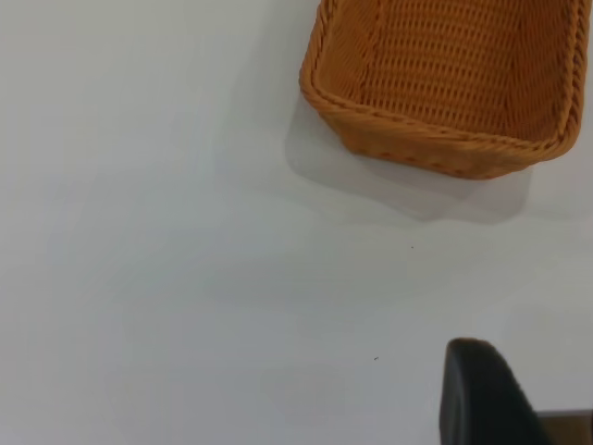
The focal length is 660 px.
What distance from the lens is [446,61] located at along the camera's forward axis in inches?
23.23

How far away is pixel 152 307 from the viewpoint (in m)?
0.505

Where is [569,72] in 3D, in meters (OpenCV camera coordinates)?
(0.198, -0.109, 0.490)

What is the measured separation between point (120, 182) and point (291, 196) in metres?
0.146

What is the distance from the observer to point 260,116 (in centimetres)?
61.1

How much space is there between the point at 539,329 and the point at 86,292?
343mm

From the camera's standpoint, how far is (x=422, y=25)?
61.0cm

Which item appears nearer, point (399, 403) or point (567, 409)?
point (567, 409)

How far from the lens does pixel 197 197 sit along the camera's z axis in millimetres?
563

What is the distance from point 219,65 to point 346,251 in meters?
0.234

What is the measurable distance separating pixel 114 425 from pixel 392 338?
20.5 centimetres

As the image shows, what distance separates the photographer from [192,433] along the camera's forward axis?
0.452 m

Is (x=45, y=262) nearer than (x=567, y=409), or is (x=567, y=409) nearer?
(x=567, y=409)

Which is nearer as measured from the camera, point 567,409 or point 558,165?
point 567,409

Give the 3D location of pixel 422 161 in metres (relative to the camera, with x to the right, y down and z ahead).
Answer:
(0.102, -0.049, 0.541)

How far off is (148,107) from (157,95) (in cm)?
1.6

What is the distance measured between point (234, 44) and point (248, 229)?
0.701 ft

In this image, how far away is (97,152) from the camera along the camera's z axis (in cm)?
58.6

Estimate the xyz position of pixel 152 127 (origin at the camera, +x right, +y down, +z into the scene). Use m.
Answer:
(-0.129, -0.085, 0.602)

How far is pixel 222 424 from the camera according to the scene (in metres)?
0.456

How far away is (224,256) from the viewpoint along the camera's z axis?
1.745 feet
